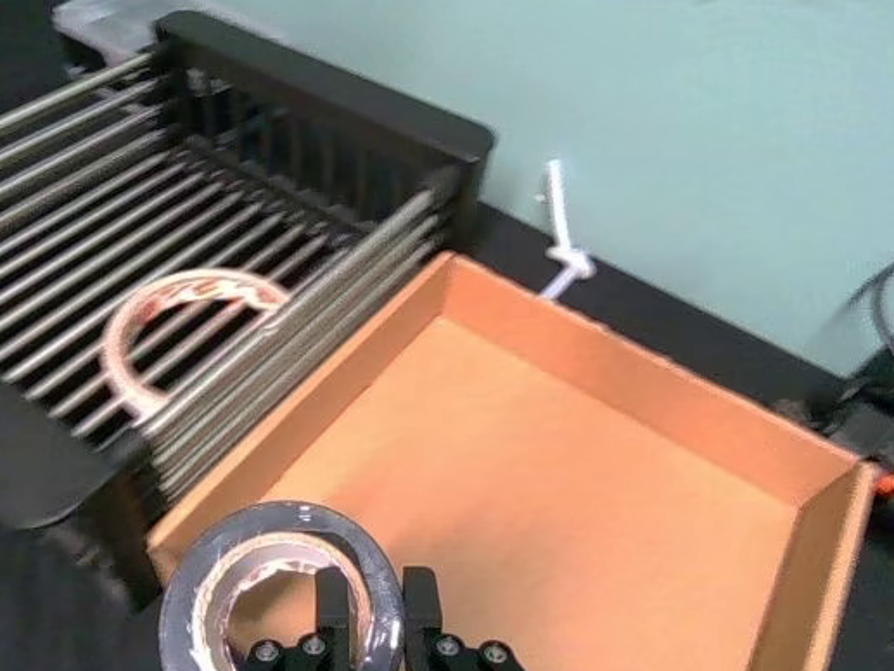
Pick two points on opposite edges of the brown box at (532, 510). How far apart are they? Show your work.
True size ≈ 20.4 cm
Edges: (284, 403), (832, 639)
Size in the image = √((832 − 284)² + (639 − 403)²) = 597 px
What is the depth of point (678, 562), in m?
0.28
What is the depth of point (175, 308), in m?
0.35
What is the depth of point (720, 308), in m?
0.38
